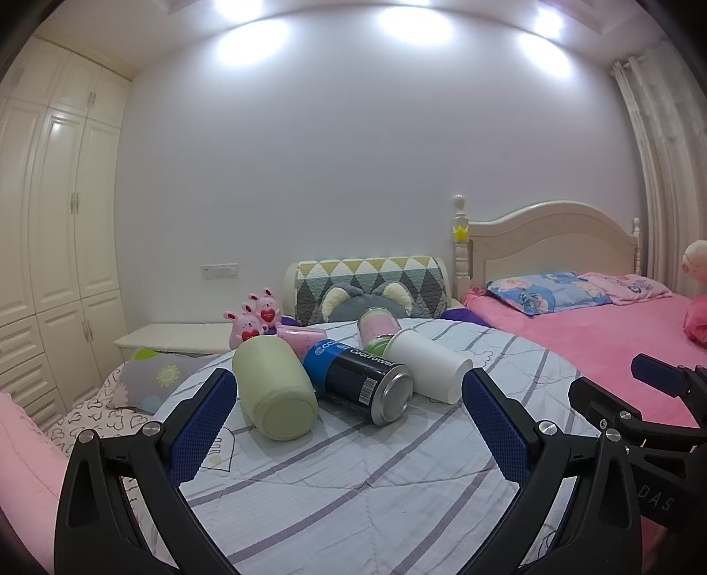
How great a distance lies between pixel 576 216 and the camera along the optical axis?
1169 millimetres

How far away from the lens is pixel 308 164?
1255 millimetres

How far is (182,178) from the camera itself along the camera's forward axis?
1.289 m

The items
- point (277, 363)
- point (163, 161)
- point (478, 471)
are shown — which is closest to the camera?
point (478, 471)

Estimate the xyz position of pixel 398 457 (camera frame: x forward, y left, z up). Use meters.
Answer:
(0.194, -0.042, -0.138)

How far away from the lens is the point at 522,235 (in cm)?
123.2

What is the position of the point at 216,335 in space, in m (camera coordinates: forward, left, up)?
(1.258, 0.663, -0.229)

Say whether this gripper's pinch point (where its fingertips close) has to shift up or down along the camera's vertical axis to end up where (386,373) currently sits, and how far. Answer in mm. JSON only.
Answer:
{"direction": "down", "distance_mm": 39}

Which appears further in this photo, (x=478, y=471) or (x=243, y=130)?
(x=243, y=130)

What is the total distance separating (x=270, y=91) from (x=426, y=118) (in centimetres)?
85.6

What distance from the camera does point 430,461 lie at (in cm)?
18.3

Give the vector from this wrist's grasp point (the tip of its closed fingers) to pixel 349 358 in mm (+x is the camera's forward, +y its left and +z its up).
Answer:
(140, -2, -34)

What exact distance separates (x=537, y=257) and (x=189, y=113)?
2221 millimetres

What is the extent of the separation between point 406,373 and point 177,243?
1586mm

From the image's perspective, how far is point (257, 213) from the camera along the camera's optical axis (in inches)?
51.98

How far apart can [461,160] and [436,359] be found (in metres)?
1.299

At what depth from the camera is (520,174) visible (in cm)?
119.7

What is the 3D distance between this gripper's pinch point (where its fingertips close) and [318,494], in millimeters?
117

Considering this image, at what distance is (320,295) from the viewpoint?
3.833ft

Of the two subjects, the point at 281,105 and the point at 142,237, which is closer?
the point at 281,105

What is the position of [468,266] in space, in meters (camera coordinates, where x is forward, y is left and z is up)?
(1.289, -0.613, 0.122)

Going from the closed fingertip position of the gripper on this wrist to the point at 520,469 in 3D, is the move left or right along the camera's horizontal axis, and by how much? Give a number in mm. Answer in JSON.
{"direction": "right", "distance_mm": 52}

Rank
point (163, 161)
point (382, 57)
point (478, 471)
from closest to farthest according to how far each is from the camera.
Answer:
point (478, 471), point (382, 57), point (163, 161)

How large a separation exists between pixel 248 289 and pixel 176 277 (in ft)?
1.670

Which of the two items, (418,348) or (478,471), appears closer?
(478,471)

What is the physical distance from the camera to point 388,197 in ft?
4.180

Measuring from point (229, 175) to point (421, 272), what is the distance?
1.105 meters
